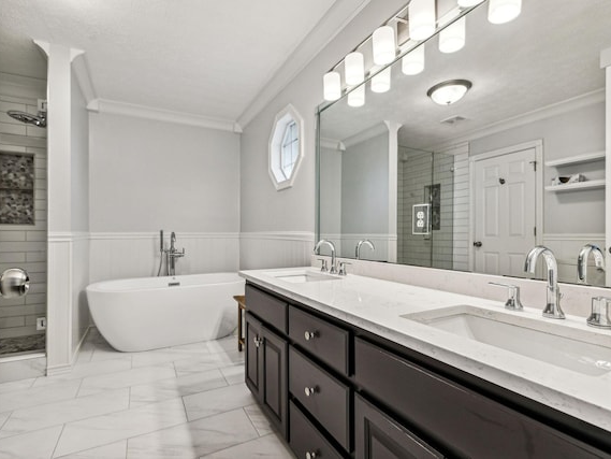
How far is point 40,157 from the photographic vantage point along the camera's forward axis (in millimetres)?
3047

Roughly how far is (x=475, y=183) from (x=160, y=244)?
3488 millimetres

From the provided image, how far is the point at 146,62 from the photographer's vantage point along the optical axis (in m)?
2.73

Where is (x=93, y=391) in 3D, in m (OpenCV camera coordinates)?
(-1.43, 1.09, 2.15)

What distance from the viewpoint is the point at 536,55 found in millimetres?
1134

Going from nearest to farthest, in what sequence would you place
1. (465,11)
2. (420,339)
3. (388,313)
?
(420,339) < (388,313) < (465,11)

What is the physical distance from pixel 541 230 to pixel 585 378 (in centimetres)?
66

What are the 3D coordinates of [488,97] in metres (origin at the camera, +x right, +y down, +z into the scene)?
(0.71, -0.51, 1.30)

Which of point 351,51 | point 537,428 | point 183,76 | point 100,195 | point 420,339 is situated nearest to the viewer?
point 537,428

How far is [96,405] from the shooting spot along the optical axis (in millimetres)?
1976

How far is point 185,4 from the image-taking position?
2.06 m

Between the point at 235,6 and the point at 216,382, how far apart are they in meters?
2.54

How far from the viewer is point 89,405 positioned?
198 cm

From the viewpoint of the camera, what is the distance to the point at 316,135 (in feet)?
8.25

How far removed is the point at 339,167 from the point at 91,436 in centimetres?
216

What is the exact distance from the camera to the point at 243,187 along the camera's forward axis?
4.23 m

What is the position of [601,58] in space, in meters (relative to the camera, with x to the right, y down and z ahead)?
(0.87, -0.50, 0.99)

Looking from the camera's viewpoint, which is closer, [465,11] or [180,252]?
[465,11]

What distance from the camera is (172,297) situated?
2916mm

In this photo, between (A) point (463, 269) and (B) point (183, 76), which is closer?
(A) point (463, 269)

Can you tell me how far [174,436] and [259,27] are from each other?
8.57 feet

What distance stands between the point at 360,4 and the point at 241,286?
97.6 inches

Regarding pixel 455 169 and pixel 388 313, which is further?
pixel 455 169
